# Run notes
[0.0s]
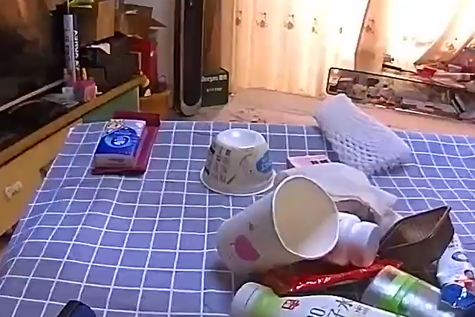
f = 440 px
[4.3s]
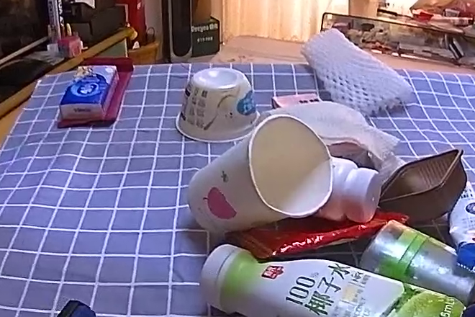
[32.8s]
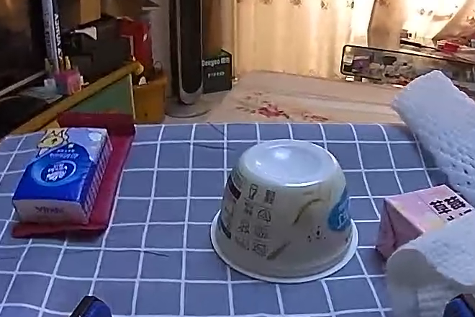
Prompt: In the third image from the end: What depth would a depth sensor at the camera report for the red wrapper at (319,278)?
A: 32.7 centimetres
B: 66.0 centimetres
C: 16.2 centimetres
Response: A

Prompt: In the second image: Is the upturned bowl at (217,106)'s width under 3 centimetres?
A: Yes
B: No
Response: B

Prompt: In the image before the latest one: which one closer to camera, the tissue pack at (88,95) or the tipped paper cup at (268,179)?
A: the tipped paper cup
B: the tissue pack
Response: A

